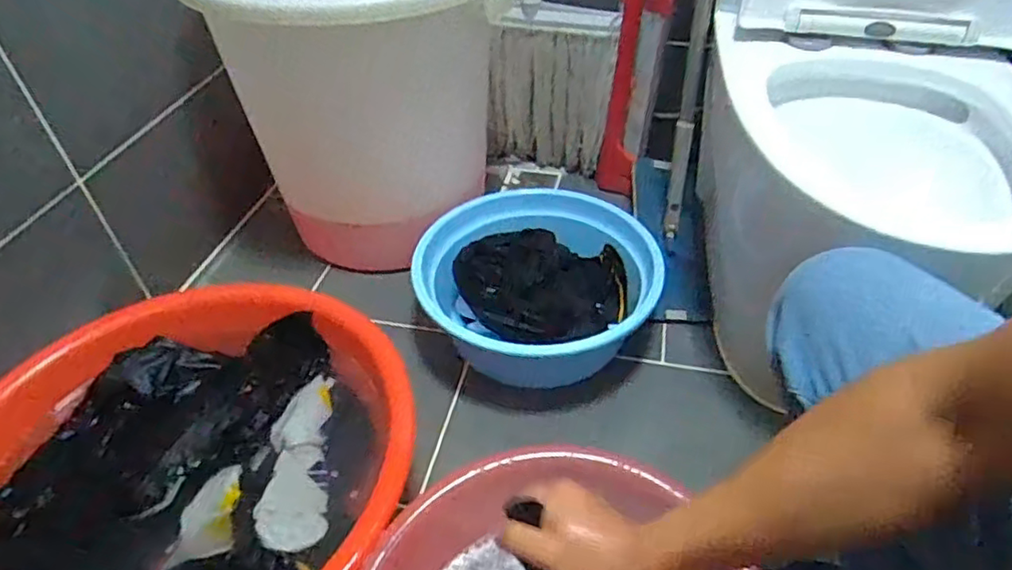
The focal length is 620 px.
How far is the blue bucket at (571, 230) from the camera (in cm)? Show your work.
Opposite edges: (411, 284), (664, 284)
True size ≈ 39.1 cm
Size in the image = 664 - 411 = 253 px
Distance = focal length × true size / size in the image = 620 × 39.1 / 253 = 95.8 cm
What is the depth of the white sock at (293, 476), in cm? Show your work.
Opposite edges: (305, 385), (298, 553)
True size ≈ 19.3 cm
Size in the image = √((305 - 298)² + (553 - 385)²) = 168 px
Distance = focal length × true size / size in the image = 620 × 19.3 / 168 = 71.2 cm
